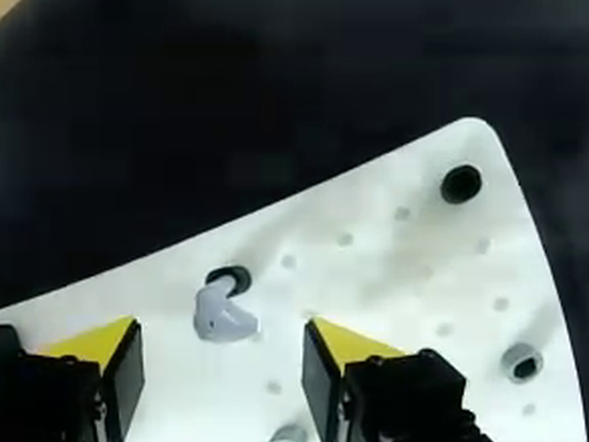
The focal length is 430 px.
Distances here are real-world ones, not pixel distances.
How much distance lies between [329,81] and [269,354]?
0.325ft

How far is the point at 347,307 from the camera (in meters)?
0.137

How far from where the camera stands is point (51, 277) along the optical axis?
0.575 ft

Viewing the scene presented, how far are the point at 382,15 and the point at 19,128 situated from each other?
187 millimetres

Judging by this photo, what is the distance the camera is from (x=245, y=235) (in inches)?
5.81

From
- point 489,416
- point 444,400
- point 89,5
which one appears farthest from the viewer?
point 89,5

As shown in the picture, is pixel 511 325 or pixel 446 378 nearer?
pixel 446 378

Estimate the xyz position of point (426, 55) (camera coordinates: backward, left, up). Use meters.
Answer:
(-0.142, -0.050, 0.058)

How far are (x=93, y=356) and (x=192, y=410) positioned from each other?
0.227 feet

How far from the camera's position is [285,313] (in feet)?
0.466

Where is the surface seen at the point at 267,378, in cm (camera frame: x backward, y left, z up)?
(-14.2, 0.8, -5.5)

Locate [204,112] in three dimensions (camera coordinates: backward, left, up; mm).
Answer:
(-162, 35, 43)

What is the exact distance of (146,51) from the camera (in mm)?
171

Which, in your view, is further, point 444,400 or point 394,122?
point 394,122

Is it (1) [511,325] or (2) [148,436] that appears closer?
(1) [511,325]

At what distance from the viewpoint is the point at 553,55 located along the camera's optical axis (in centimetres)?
13.0

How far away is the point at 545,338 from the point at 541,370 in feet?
0.036

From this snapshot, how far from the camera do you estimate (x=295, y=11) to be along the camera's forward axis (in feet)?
0.509

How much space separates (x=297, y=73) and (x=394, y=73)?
0.036 m

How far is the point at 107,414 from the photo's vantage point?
8.3 centimetres

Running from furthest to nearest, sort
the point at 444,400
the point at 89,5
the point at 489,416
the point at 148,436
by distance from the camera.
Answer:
1. the point at 89,5
2. the point at 148,436
3. the point at 489,416
4. the point at 444,400

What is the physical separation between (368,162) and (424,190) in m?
0.021

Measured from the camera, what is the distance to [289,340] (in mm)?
141
